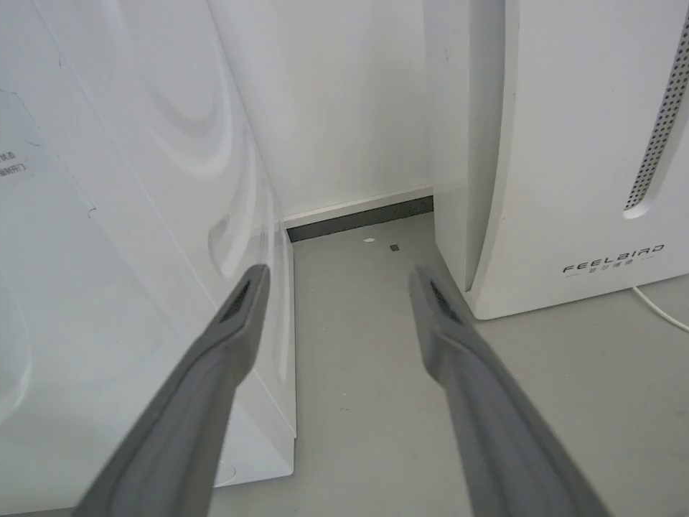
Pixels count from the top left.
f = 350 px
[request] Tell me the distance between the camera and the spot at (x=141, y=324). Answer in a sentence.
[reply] The photo places the spot at (x=141, y=324) at a depth of 23.6 centimetres.
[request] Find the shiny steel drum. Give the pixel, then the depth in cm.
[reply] I don't see a shiny steel drum.
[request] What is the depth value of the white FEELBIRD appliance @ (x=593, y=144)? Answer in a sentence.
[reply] Measured from the camera, the white FEELBIRD appliance @ (x=593, y=144) is 36.8 centimetres away.
